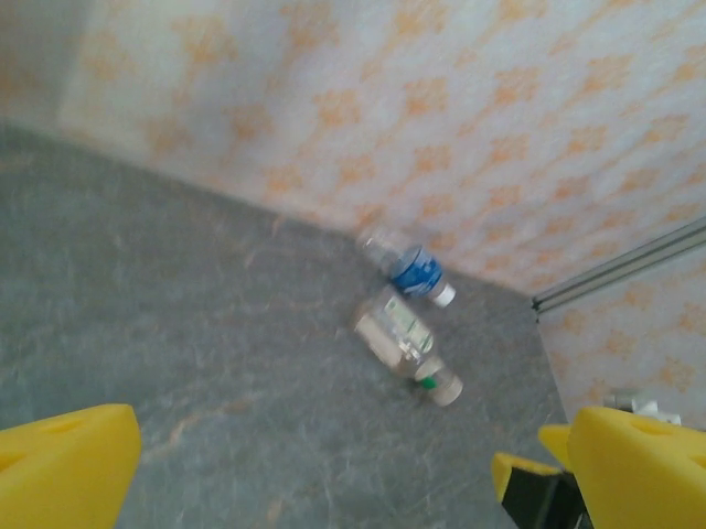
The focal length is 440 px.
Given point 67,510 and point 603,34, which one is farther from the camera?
point 603,34

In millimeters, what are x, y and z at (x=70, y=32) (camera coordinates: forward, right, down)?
(366, -237, -199)

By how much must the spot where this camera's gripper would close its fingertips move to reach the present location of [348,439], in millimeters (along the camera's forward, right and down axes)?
(375, -1, 153)

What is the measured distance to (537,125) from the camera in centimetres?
50.2

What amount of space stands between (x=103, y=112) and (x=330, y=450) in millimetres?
416

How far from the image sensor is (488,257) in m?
0.750

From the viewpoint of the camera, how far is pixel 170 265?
44.1 centimetres

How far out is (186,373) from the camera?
401 millimetres

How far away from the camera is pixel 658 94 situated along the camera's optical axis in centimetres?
47.6

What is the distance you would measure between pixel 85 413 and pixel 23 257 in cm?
36.0

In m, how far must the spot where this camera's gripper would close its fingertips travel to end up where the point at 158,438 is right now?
0.332

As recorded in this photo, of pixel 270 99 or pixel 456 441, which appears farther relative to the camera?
pixel 456 441

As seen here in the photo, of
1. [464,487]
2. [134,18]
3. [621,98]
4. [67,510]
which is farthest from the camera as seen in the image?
[464,487]

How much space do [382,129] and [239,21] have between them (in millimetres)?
185

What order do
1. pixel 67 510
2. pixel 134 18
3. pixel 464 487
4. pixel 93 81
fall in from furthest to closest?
pixel 464 487 → pixel 93 81 → pixel 134 18 → pixel 67 510

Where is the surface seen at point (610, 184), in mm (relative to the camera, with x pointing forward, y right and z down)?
(607, 371, -114)

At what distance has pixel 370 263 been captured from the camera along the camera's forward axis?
623 mm

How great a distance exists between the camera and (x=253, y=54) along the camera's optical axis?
1.308 feet

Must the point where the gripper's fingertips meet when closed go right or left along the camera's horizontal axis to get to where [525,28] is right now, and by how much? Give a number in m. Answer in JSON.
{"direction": "right", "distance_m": 0.164}

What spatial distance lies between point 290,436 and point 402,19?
407mm

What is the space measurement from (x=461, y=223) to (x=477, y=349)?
20.0 cm

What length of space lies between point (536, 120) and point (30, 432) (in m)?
0.537

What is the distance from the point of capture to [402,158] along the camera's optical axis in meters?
0.529

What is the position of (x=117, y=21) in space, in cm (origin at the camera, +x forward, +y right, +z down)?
(36.2, -19.4, -20.6)

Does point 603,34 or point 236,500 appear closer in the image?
point 236,500

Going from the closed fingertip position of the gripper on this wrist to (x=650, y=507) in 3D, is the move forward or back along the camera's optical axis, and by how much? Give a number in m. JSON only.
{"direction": "back", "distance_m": 0.023}

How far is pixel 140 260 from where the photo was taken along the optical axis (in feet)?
1.390
